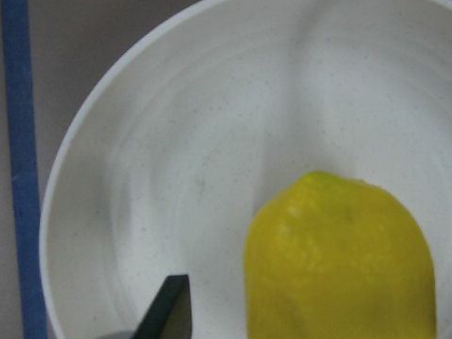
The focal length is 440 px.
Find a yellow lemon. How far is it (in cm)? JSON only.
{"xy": [340, 275], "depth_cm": 12.0}
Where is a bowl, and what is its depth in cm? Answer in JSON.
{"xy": [370, 79], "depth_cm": 17.0}
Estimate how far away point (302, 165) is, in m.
0.175
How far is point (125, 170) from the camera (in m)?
0.165
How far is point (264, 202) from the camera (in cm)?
17.6
